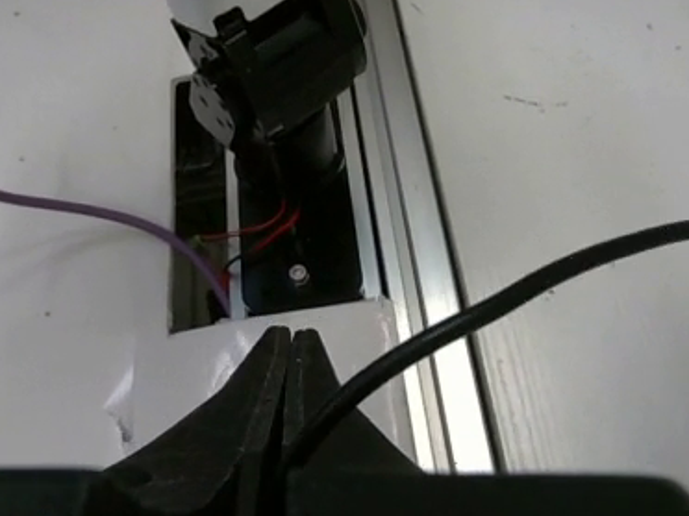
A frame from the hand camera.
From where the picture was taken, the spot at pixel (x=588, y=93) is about 19 inches away.
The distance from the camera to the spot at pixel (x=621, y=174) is 17 inches.
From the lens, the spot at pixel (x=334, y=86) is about 14 inches away.
